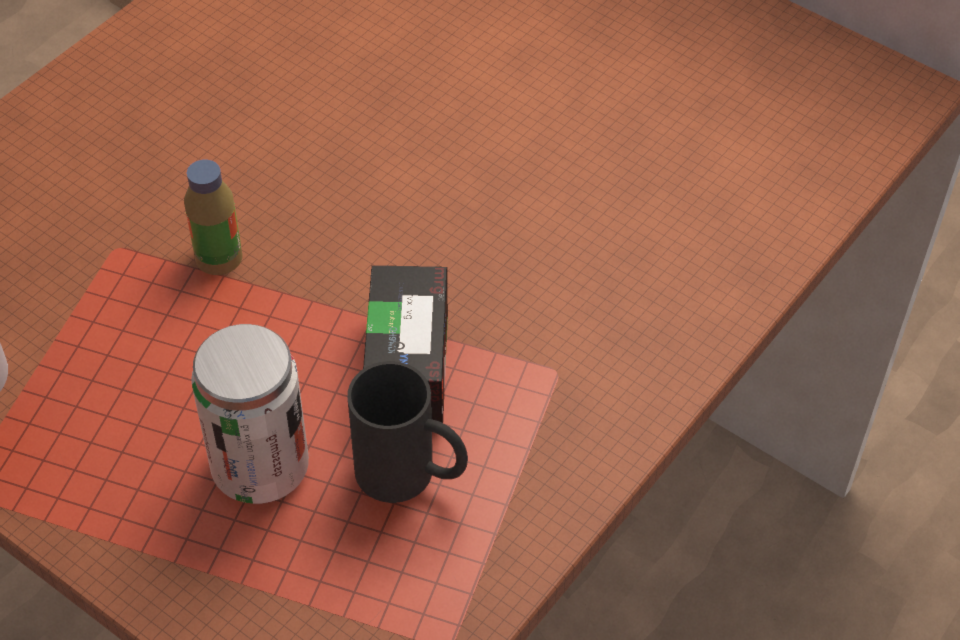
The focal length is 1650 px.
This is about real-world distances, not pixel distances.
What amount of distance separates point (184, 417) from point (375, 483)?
194 mm

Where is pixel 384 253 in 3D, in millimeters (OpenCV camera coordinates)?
(-91, -63, 1572)

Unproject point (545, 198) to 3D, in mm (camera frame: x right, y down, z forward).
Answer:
(64, -119, 1617)

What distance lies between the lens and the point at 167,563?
1362 mm

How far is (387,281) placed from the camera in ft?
4.78

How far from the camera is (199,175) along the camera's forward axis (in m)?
1.47

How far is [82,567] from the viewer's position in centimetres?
136.0

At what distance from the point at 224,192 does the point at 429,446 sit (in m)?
0.31

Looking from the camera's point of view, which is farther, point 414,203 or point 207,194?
point 414,203

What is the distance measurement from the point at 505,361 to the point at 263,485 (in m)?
0.26

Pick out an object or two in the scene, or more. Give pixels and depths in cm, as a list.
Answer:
- box [410,323]: 142.9 cm
- mug [400,448]: 133.7 cm

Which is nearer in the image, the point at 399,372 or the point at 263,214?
the point at 399,372

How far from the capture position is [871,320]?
80.90 inches

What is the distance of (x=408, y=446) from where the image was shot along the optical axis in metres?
1.34

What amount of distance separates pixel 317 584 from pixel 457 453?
6.20 inches

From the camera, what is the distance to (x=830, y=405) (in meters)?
2.22

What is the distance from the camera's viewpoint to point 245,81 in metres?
1.72
